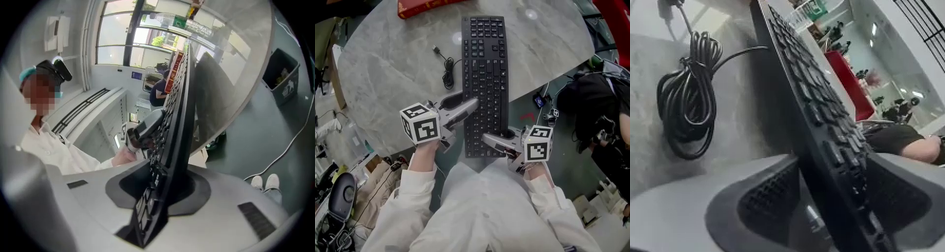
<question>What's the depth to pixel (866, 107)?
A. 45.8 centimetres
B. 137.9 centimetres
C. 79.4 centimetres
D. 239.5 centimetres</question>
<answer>B</answer>
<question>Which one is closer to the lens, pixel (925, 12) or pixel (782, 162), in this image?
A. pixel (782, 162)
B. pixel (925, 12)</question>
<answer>A</answer>
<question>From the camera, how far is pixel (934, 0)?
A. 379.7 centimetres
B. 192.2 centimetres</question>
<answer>B</answer>
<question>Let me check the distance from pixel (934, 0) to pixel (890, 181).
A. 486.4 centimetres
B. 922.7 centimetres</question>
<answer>A</answer>
